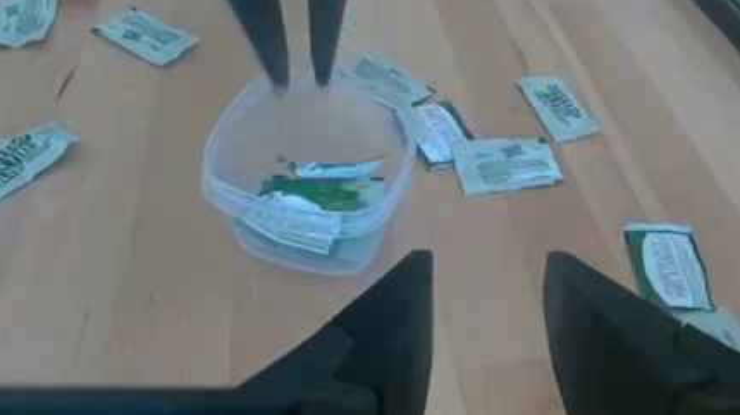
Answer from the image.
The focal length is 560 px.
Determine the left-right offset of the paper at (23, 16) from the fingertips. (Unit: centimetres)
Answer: left 27.8
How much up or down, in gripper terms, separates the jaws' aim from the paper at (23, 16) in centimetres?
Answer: up 3.9
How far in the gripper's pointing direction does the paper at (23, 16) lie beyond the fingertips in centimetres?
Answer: 27.4
